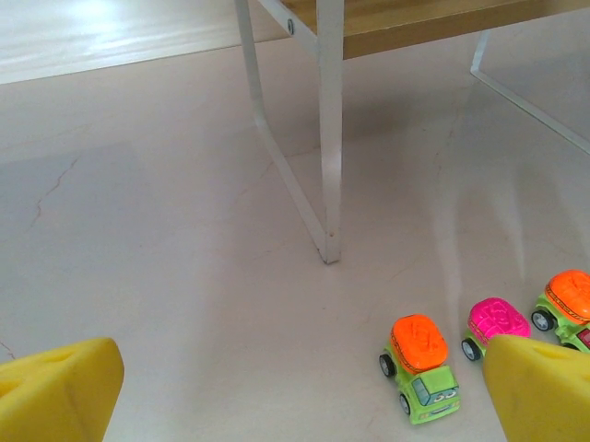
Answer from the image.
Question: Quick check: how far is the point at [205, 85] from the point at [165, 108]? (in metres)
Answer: Approx. 0.067 metres

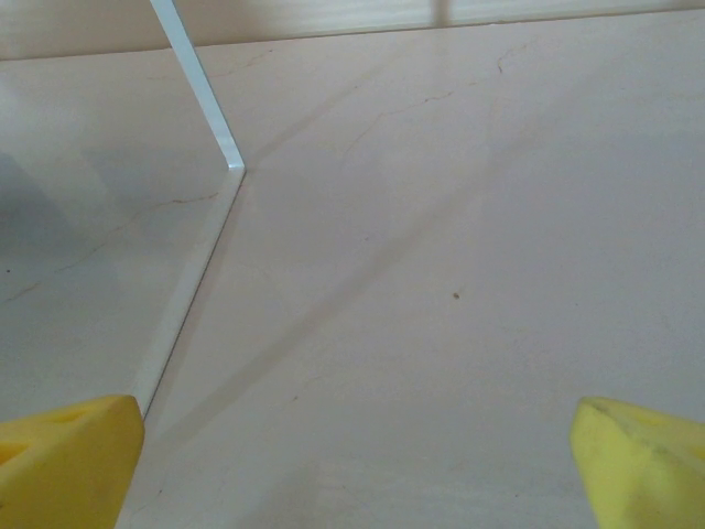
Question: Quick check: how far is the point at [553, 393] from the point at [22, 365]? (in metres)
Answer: Approx. 0.249 metres

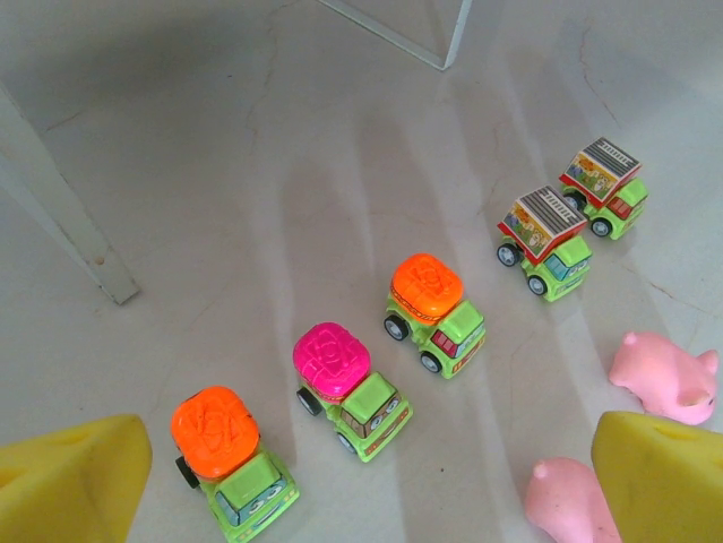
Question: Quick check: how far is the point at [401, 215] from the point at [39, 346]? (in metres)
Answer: Approx. 0.189 metres

